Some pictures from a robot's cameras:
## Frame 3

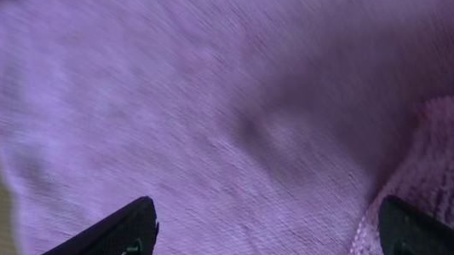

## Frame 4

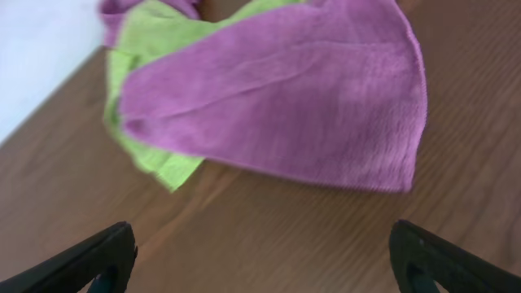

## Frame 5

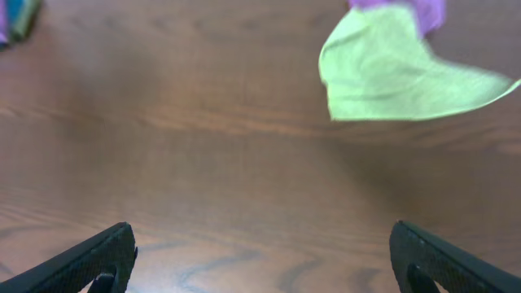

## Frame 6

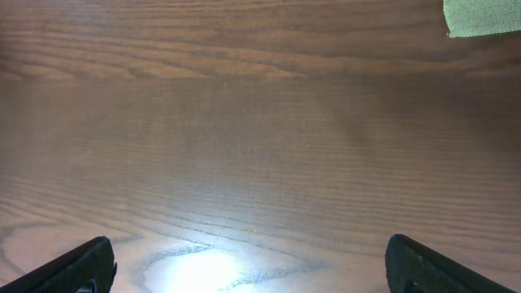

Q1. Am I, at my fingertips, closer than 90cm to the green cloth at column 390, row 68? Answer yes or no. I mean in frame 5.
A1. Yes.

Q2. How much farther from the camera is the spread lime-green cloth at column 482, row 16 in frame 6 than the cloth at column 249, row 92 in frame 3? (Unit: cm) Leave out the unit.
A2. 11.3

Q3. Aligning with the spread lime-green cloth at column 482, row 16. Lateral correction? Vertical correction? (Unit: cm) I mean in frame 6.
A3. right: 20.6, then up: 8.0

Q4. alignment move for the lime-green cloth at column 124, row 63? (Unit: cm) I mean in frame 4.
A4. left: 17.6, then up: 2.6

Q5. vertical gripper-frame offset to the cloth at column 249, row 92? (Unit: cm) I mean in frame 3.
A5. up: 2.7

